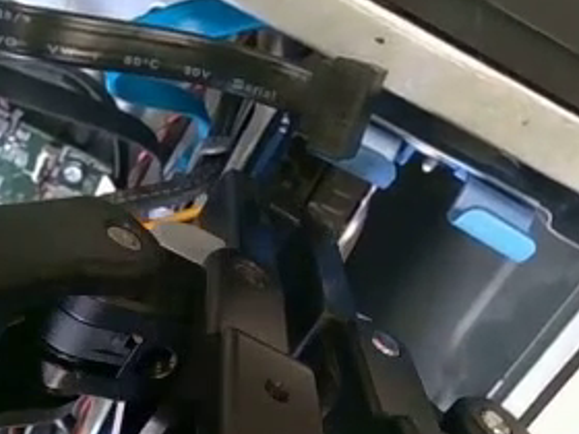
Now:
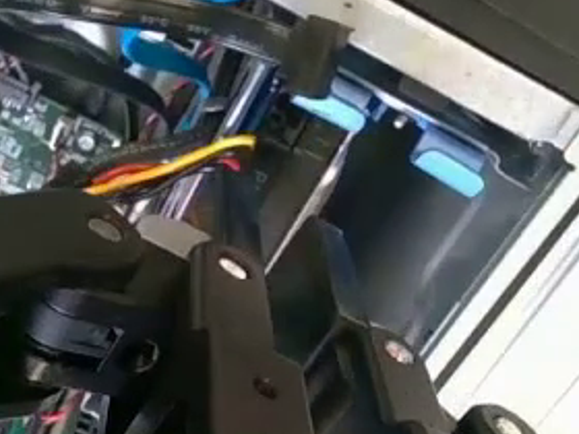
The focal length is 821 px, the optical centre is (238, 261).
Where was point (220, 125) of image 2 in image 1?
[222, 169]
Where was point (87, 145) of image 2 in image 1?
[74, 177]
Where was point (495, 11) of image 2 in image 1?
[559, 48]
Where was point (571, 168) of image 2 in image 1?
out of view
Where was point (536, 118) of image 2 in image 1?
out of view
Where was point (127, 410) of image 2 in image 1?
on the gripper
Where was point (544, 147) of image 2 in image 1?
out of view
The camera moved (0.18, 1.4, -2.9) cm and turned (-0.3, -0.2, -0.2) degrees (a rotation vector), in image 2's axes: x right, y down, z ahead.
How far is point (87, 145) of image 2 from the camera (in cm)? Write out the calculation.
Same point in image 1: (74, 177)
Lens distortion: small
With the camera's turn undone = (74, 177) rotated by (0.3, 0.2, 0.2) degrees = (77, 172)
Parallax in y = 172 − 145 = 27 px
Pixels from centre = 172 − 261 = -89 px
Depth = (focal length × move down − pixels from centre × move ahead) ÷ parallax = (821 × 1.4 − (-89) × (-2.9)) ÷ 27 = (1149.4 − 258.1) ÷ 27 = 891.3 ÷ 27 = 33.0 cm
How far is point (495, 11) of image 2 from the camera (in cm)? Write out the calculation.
Same point in image 1: (559, 48)
Lens distortion: small
With the camera's turn undone = (559, 48) rotated by (0.3, 0.2, 0.2) degrees = (564, 44)
Parallax in x = 564 − 495 = 69 px
Pixels from centre = 564 − 238 = 326 px
Depth = (focal length × move right − pixels from centre × move ahead) ÷ parallax = (821 × 0.18 − 326 × (-2.9)) ÷ 69 = (147.78 − (-945.4)) ÷ 69 = 1093.18 ÷ 69 = 15.8 cm
